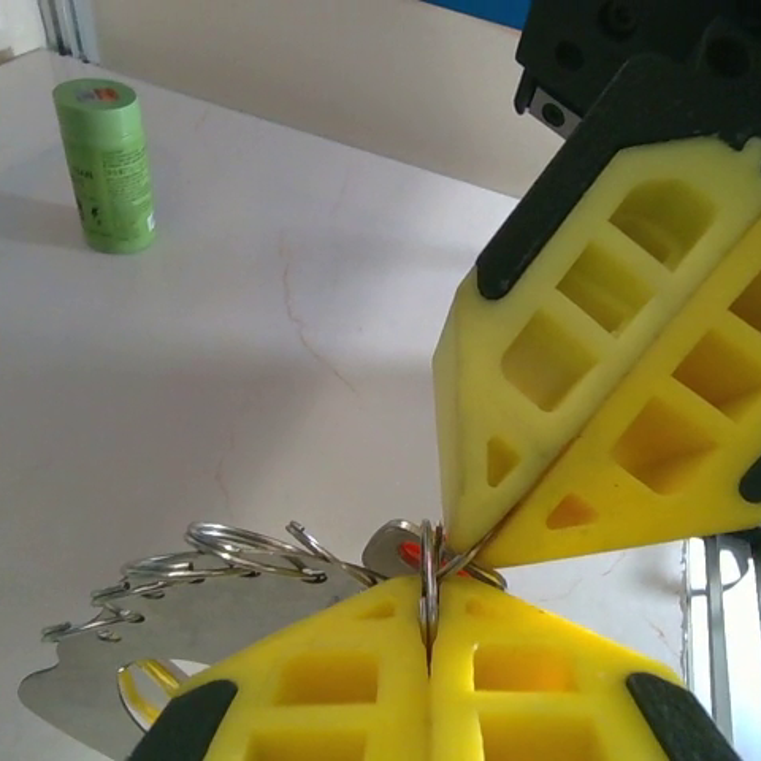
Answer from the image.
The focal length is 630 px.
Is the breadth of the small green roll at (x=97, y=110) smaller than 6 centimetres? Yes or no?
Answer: yes
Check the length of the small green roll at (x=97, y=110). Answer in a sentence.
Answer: It measures roughly 11.4 centimetres.
